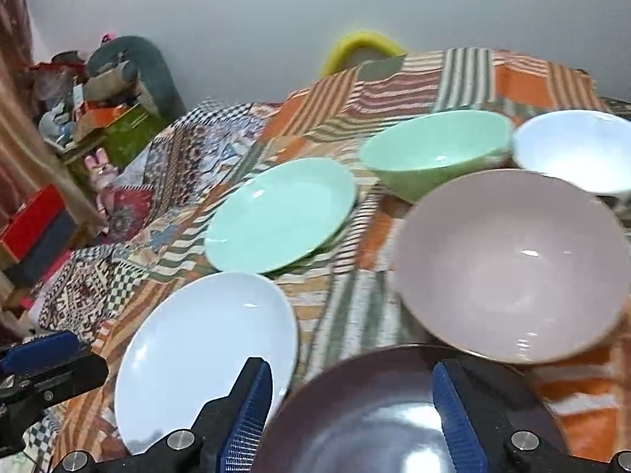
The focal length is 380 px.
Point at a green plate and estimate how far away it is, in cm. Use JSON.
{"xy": [282, 215], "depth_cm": 41.8}
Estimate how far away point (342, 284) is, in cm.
29.2
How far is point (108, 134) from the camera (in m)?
1.234
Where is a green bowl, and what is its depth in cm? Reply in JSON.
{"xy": [436, 148], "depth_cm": 36.5}
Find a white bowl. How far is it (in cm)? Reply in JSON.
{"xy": [585, 157], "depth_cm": 31.1}
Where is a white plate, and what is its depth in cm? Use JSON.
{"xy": [206, 358], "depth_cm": 30.5}
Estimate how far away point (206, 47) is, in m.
1.370
